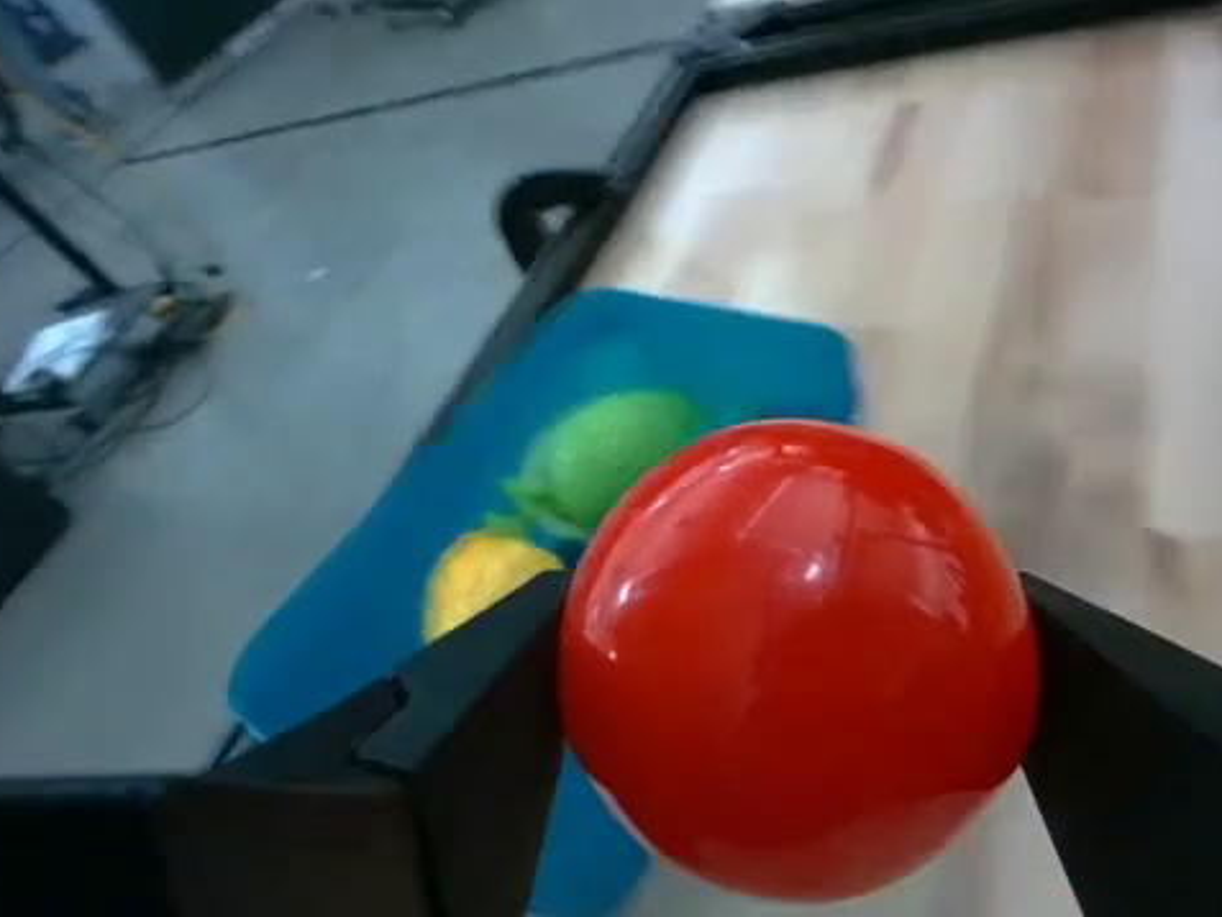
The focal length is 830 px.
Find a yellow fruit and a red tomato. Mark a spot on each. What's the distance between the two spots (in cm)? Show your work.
Yellow fruit: pixel (490, 562), depth ~ 27.0 cm
Red tomato: pixel (805, 674), depth ~ 7.6 cm
Difference in the image plane ~ 8.0 cm
Depth difference = 27.0 - 7.6 = 19.4 cm
Total distance = sqrt(difference in the image plane**2 + depth difference**2) = sqrt(8.0**2 + 19.4**2) = 21.0 cm
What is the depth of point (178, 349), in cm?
261.5
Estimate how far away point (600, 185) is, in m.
0.462
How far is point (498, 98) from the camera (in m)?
3.150
